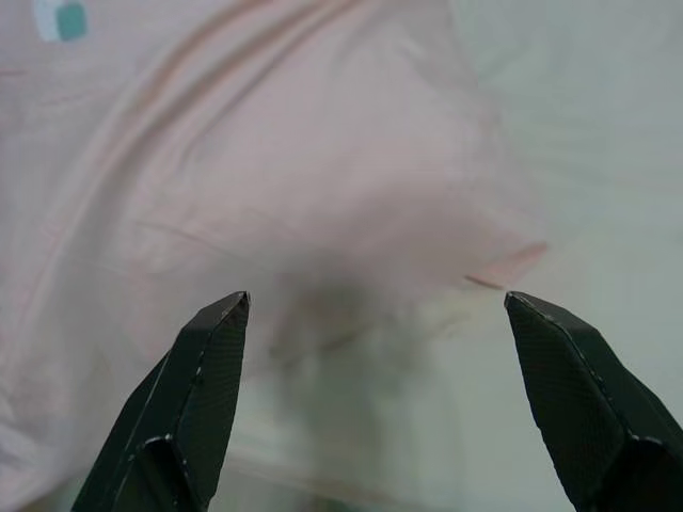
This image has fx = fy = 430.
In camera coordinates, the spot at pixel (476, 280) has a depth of 10 inches.
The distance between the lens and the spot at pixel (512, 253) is 10 inches.
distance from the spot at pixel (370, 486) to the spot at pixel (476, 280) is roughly 5 inches
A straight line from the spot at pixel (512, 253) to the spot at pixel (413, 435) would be 5 inches long.
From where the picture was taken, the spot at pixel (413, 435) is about 9 inches away.
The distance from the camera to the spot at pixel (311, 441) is 10 inches.
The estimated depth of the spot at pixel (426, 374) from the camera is 10 inches.
